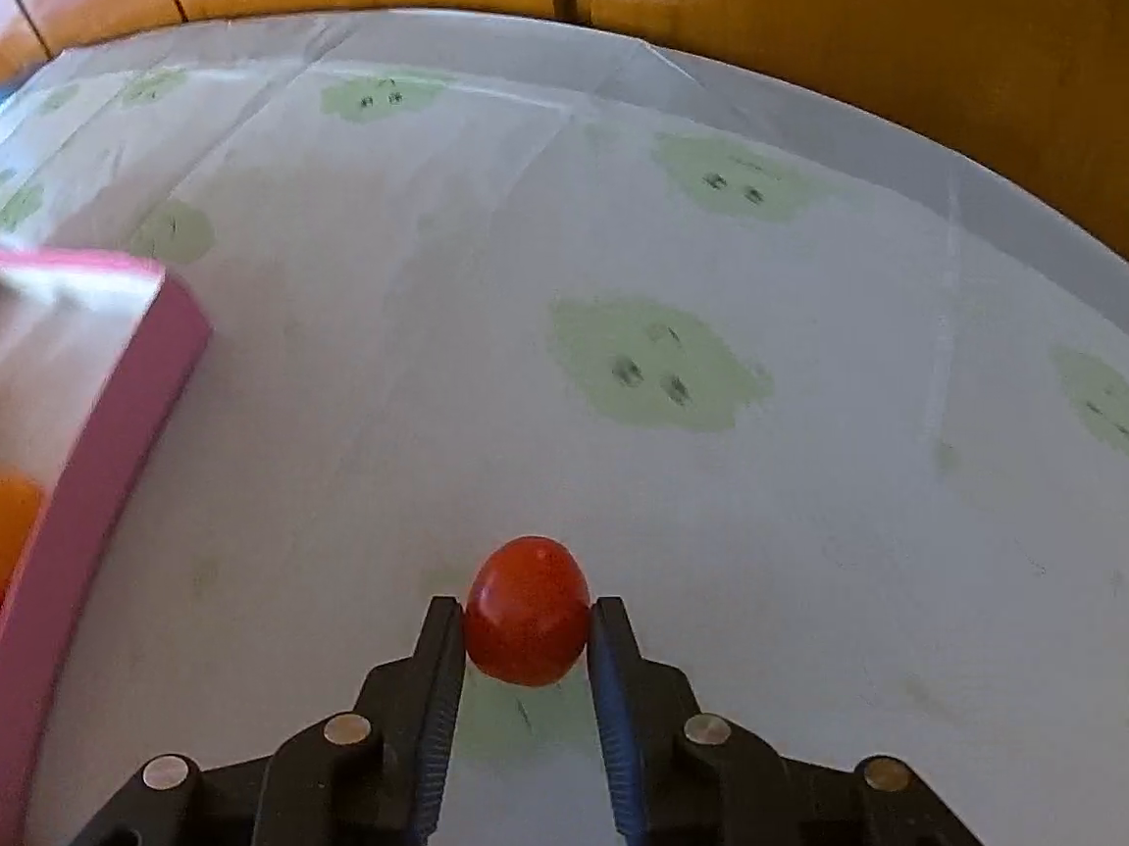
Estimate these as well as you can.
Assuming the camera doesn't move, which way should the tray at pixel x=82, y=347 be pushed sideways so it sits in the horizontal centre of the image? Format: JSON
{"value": "right"}

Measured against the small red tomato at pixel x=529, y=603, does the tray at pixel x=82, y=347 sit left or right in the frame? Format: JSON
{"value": "left"}

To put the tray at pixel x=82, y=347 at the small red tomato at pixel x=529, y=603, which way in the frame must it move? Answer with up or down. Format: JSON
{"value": "down"}

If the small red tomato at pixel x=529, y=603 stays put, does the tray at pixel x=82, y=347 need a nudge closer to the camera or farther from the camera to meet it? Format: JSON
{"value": "closer"}

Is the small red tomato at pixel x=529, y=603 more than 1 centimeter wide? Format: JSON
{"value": true}

